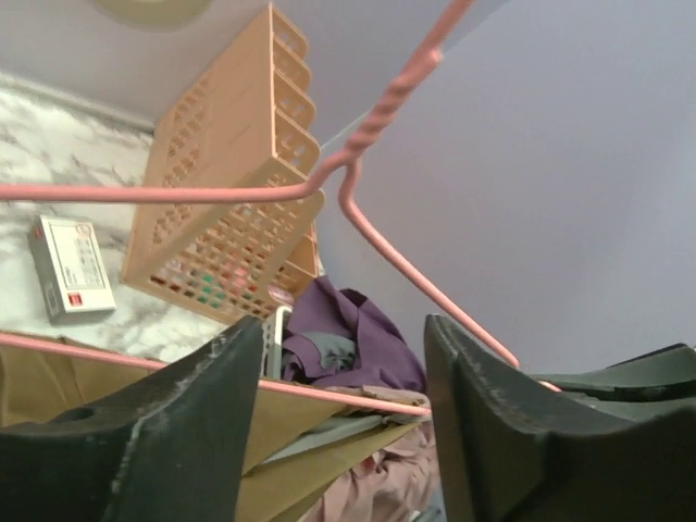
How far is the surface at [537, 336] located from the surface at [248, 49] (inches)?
It comes to 24in.

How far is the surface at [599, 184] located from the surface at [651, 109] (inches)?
It comes to 5in.

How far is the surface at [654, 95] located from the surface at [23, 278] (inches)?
It comes to 34in.

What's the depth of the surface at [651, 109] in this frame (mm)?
About 681mm from the camera.

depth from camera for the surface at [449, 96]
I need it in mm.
Looks like 874mm.

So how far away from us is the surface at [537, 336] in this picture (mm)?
Estimated at 763mm.

